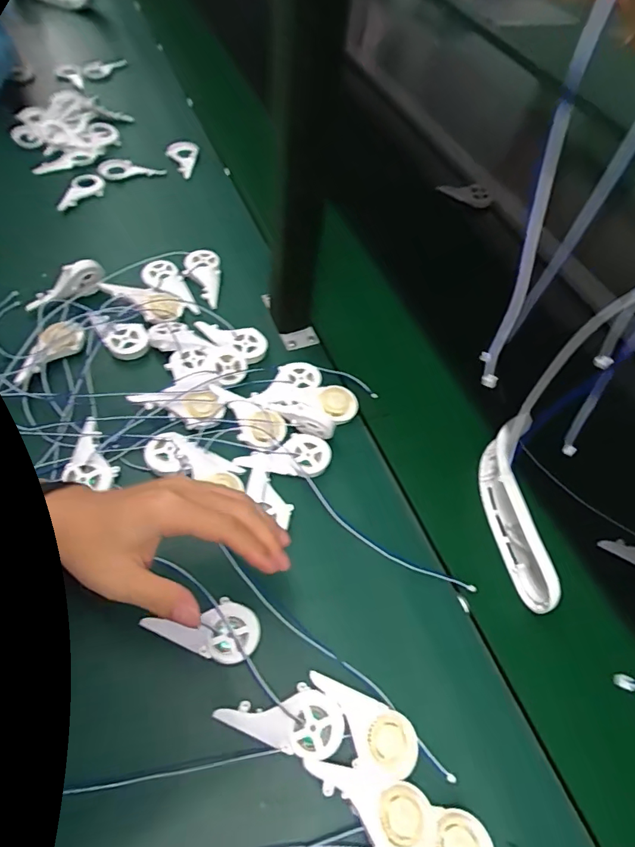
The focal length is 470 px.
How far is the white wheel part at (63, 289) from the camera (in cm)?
54.4
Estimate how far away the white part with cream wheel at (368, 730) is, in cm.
34.9
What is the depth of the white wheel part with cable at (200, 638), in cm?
38.0
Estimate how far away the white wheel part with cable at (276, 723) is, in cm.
35.4
